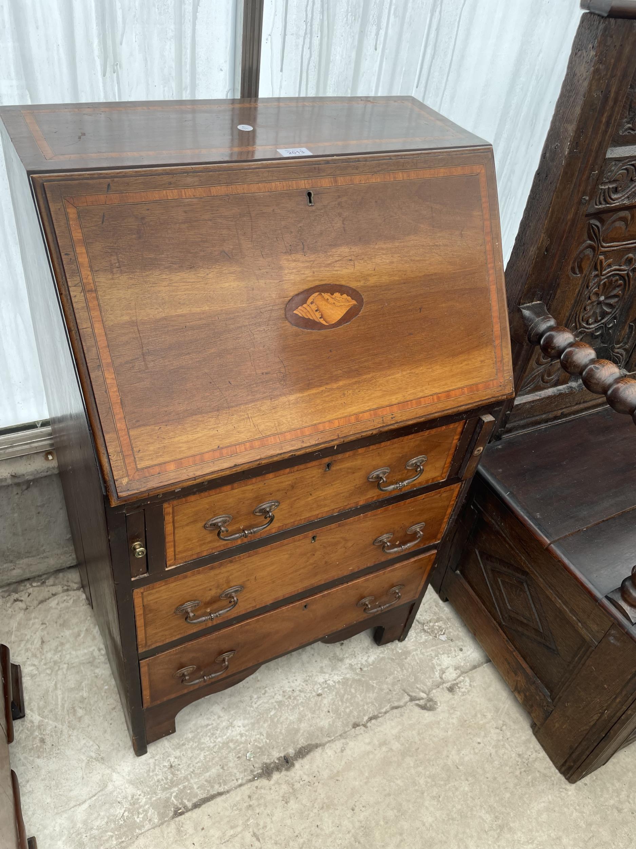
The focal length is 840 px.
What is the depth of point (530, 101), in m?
2.11
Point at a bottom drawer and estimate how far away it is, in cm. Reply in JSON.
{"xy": [280, 631], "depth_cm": 174.6}
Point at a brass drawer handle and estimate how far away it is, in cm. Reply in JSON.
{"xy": [249, 531], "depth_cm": 144.1}
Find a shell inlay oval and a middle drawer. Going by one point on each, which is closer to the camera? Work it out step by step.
Shell inlay oval: at (324, 307), depth: about 137.9 cm
Middle drawer: at (286, 568), depth: about 159.7 cm
Compare the depths: 137.9 < 159.7
Closer to the camera: shell inlay oval
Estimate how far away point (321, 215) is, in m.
1.38
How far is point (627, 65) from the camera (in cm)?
153.1
